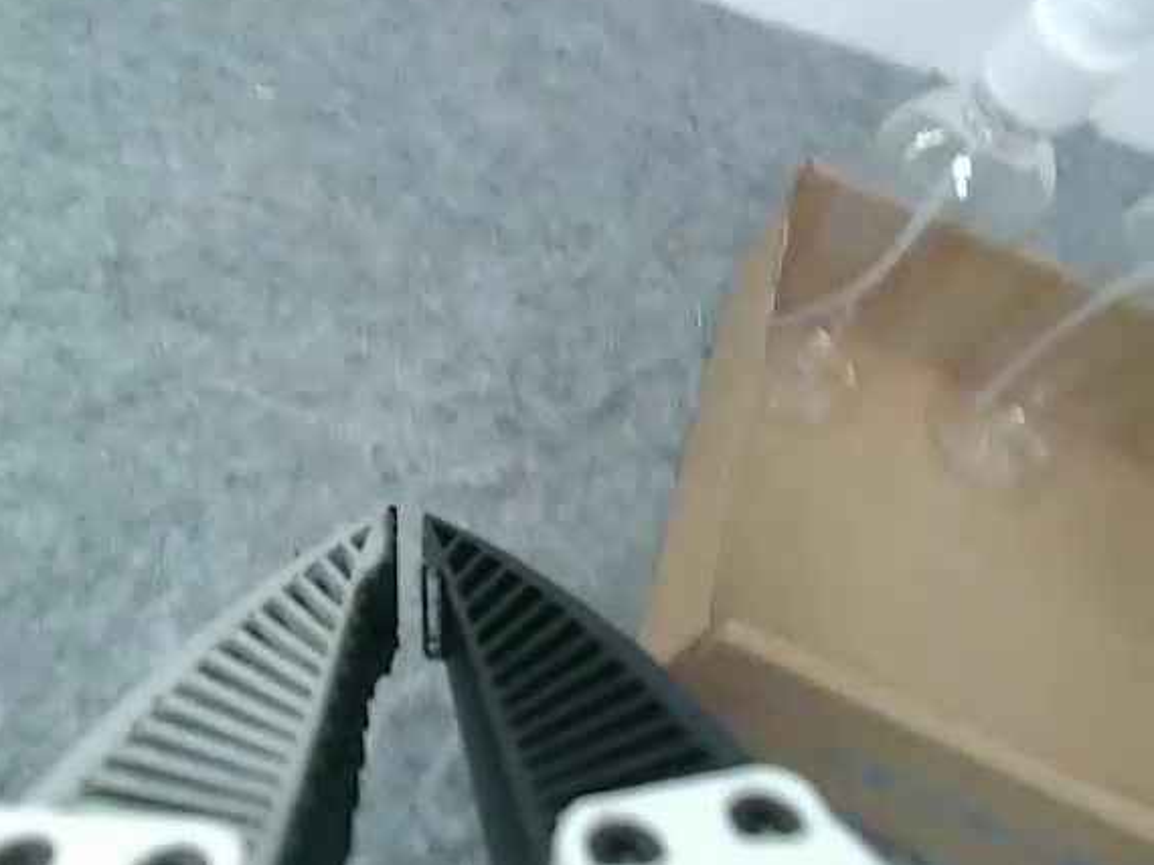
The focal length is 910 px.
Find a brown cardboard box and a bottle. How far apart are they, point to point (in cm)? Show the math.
Brown cardboard box: pixel (926, 643), depth ≈ 24.2 cm
Bottle: pixel (962, 152), depth ≈ 20.6 cm
Gap in the image plane ≈ 12.0 cm
Depth gap = 24.2 - 20.6 = 3.6 cm
Total distance = sqrt(gap in the image plane^2 + depth gap^2) = sqrt(12.0^2 + 3.6^2) = 12.5 cm
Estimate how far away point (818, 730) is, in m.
0.181
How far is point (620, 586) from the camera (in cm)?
23.2
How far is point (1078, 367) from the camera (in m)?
0.277
